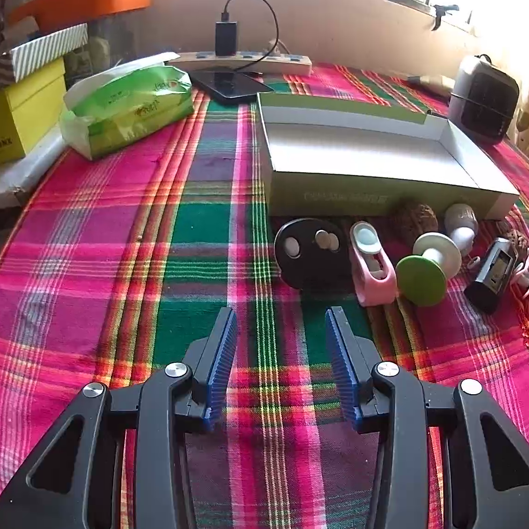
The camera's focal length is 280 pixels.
If this picture were rotated 90 degrees clockwise, which of the green tissue pack or the walnut would be further left? Return JSON.
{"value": "the walnut"}
If a spotlight crossed the photo starting at the left edge, would it light the green-and-white spool before or after lighting the centre? Return JSON.
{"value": "after"}
If a depth cutoff kept only the closer of the green-and-white spool and the green tissue pack, would the green-and-white spool be cut out? Return JSON.
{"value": "no"}
Looking from the camera, should the label 'the black oval disc is on the right of the green tissue pack' be rejected? Return JSON.
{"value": "no"}
With view-space z negative in front of the camera, would the pink clip or the green tissue pack have a z of smaller magnitude? Answer the green tissue pack or the pink clip. Return JSON.
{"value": "the pink clip"}
In the camera's view, should the gripper head left or right to get from the green-and-white spool to the green tissue pack? Return JSON.
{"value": "left"}
